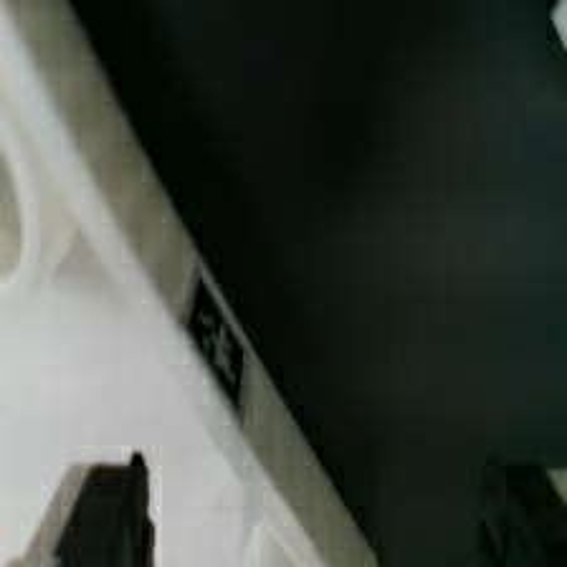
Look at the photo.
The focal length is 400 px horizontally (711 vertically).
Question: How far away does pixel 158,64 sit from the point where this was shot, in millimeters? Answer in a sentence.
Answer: The camera sees pixel 158,64 at a depth of 115 mm.

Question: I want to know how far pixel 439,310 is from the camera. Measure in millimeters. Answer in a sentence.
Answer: The distance between the lens and pixel 439,310 is 136 mm.

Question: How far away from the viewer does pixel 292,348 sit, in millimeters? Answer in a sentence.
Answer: Looking through the camera, pixel 292,348 is about 136 mm away.

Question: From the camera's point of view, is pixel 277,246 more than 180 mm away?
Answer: no

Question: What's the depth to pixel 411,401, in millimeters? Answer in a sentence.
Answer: The range from the camera to pixel 411,401 is 143 mm.

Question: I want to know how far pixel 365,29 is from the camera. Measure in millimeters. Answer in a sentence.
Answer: The distance from the camera to pixel 365,29 is 116 mm.

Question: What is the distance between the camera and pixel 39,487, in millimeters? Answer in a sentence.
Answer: From the lens, pixel 39,487 is about 145 mm away.

